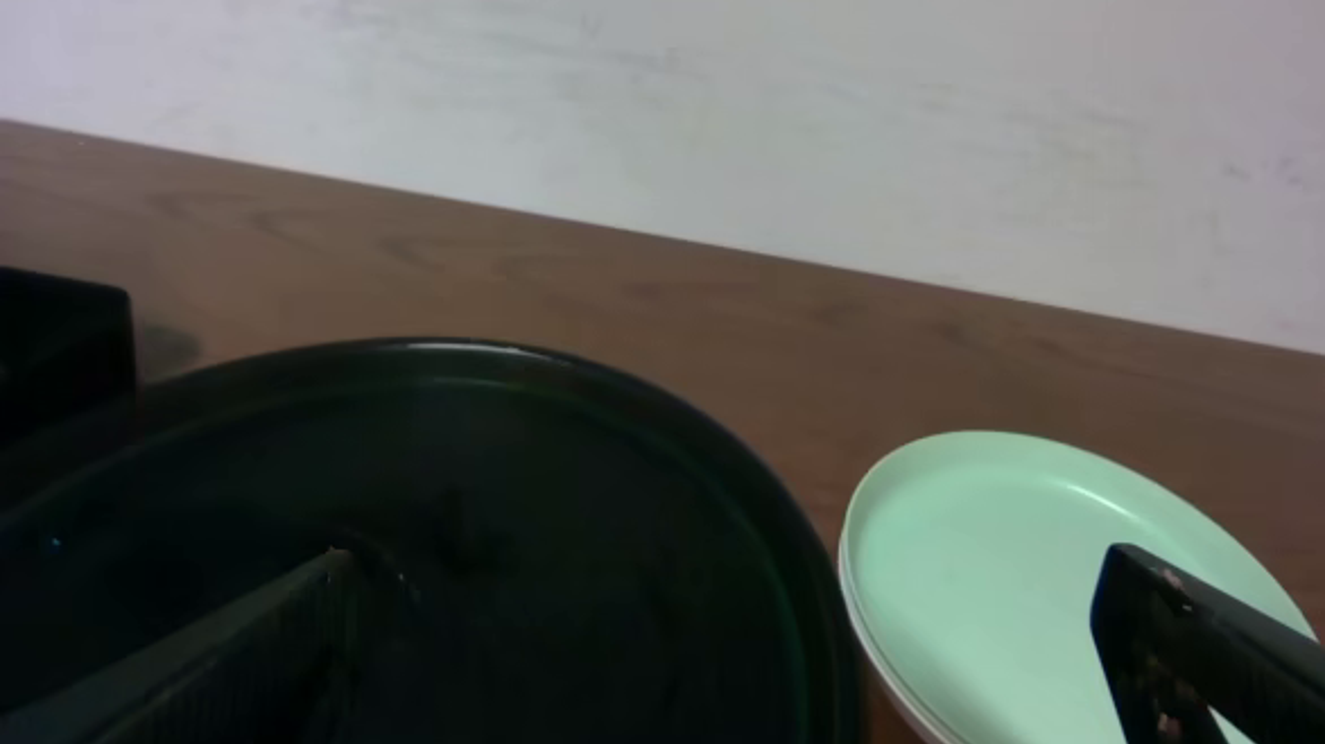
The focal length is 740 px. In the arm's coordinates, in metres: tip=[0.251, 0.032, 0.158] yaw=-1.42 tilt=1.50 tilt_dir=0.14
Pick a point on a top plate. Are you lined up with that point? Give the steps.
Top plate: at (1063, 595)
Going straight down, the gripper lands: below the picture
Gap right in the picture ≈ 0.164 m
Gap up in the picture ≈ 0.158 m
Picture right, in the arm's axes = (cos(yaw), sin(yaw)) = (cos(-1.42), sin(-1.42)) = (0.150, -0.989)
Picture up, in the arm's axes = (-sin(yaw), cos(yaw)) = (0.989, 0.150)
Move = gap right × picture right + gap up × picture up = 0.164 × (0.150, -0.989) + 0.158 × (0.989, 0.150) = (0.181, -0.138) m
Goal = tip + move = (0.251, 0.032) + (0.181, -0.138) = (0.432, -0.106) m
Distance to move = √(0.181² + (-0.138)²) = 0.228 m
Lined up (within 0.02 m)? 0.228 ≥ 0.02, so no
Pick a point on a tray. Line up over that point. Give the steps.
Tray: at (453, 550)
Going straight down, the gripper lands: below the picture
Gap right in the picture ≈ -0.097 m
Gap up in the picture ≈ 0.160 m
Picture right, in the arm's axes = (cos(yaw), sin(yaw)) = (cos(-1.42), sin(-1.42)) = (0.150, -0.989)
Picture up, in the arm's axes = (-sin(yaw), cos(yaw)) = (0.989, 0.150)
Move = gap right × picture right + gap up × picture up = -0.097 × (0.150, -0.989) + 0.160 × (0.989, 0.150) = (0.144, 0.120) m
Goal = tip + move = (0.251, 0.032) + (0.144, 0.120) = (0.395, 0.152) m
Distance to move = √(0.144² + 0.120²) = 0.187 m
Lined up already (within 0.02 m)? 0.187 ≥ 0.02, so no
